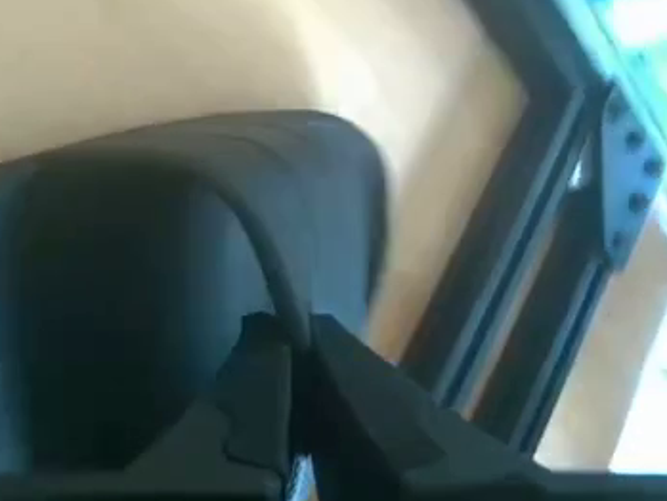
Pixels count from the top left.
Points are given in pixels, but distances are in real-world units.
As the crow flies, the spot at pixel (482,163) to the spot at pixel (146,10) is 0.16 m.
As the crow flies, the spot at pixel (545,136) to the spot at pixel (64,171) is 0.22 m.
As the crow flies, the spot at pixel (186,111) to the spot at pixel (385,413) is 0.14 m.
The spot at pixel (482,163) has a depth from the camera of 0.28 m.
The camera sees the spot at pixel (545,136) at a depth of 0.29 m.
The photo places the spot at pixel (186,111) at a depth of 0.18 m.
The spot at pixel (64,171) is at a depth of 0.14 m.
